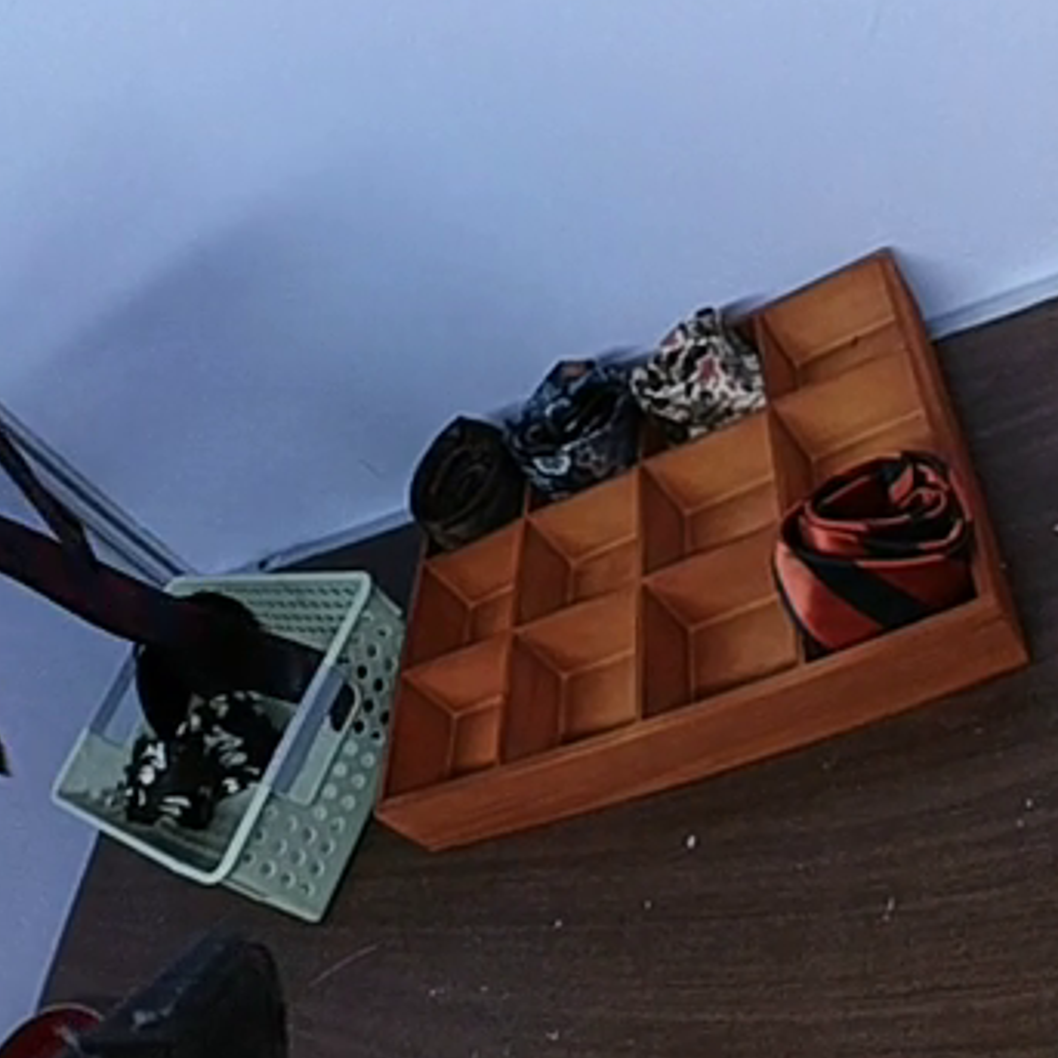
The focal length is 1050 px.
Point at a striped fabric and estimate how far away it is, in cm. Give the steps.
Position in the image: (877, 550)
Edges: (778, 587), (967, 511)
Apparent size = sqrt((967 - 778)^2 + (587 - 511)^2) = 204 px
True size ≈ 8.6 cm
Depth = focal length * true size / apparent size = 1050 * 8.6 / 204 = 44.3 cm
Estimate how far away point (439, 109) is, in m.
0.578
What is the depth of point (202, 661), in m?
0.600
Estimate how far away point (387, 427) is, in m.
0.771
